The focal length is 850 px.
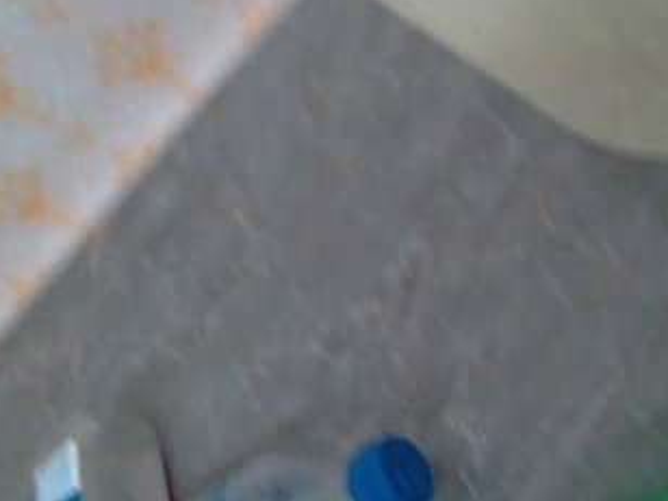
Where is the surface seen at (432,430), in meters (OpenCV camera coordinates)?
(0.041, 0.075, 0.347)

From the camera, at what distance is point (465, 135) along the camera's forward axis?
389 mm

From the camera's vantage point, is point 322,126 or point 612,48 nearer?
point 612,48

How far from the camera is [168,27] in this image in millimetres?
567

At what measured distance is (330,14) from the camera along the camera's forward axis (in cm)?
49.5

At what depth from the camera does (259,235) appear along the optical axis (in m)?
0.475

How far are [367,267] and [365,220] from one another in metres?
0.026

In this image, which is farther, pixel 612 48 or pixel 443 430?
pixel 443 430

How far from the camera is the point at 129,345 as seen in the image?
0.535 m

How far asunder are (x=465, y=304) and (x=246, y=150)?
8.02 inches

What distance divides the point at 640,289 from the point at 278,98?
0.269m

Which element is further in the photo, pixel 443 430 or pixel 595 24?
pixel 443 430

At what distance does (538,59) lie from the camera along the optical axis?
0.254 meters

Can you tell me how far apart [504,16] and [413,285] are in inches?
6.75

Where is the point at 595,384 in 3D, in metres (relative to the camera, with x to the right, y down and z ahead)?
(0.096, 0.049, 0.301)

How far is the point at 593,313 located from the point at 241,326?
21.0 centimetres

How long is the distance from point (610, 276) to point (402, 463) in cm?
10.5

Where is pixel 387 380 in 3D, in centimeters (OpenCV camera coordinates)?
(2.4, 5.8, 37.4)

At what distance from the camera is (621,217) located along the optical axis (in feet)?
1.035

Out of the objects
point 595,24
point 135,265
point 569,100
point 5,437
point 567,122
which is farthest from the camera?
point 5,437

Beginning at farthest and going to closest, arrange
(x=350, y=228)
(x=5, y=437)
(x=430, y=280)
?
(x=5, y=437) → (x=350, y=228) → (x=430, y=280)

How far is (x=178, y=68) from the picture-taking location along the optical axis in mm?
589

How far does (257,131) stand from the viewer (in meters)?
0.509
